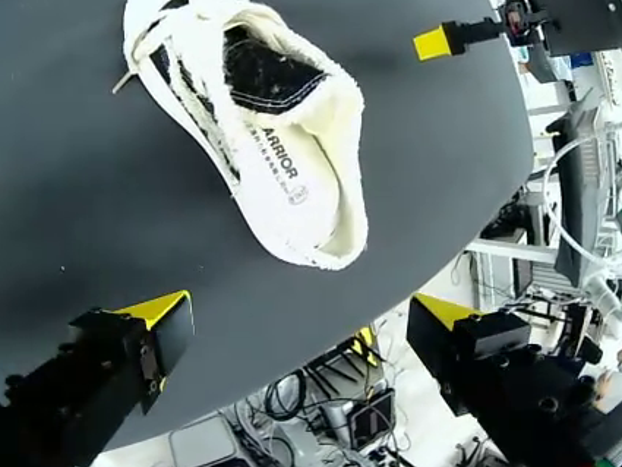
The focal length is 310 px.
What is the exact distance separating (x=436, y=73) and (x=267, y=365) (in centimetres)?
37.5

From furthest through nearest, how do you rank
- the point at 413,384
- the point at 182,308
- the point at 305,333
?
the point at 413,384, the point at 305,333, the point at 182,308

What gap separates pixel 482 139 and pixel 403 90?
0.564 ft

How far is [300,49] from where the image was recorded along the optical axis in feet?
0.472

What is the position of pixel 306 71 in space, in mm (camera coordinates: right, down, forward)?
(-2, -73, 126)

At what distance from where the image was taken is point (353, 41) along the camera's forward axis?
0.262 meters

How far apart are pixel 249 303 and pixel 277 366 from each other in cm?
7.1

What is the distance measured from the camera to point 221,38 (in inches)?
5.14

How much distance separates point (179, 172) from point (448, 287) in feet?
5.548

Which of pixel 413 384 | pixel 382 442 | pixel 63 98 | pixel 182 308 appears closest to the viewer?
pixel 182 308

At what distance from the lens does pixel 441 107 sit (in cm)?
33.1

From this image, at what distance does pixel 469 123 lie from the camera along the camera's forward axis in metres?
0.364

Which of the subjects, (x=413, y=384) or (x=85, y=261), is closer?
(x=85, y=261)

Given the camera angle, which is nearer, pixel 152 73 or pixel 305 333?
pixel 152 73

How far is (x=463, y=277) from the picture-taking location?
167.2cm

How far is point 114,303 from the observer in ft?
0.636

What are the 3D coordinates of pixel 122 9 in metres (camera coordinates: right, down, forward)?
(-0.149, -0.169, 0.160)

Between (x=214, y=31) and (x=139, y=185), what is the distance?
121mm

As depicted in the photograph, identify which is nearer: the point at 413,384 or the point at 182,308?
the point at 182,308

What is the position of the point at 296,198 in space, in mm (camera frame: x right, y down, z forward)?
(-10, -25, 216)

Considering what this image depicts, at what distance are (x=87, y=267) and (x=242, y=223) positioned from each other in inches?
4.97

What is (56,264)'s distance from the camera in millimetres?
169

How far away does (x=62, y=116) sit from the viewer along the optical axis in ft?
0.513
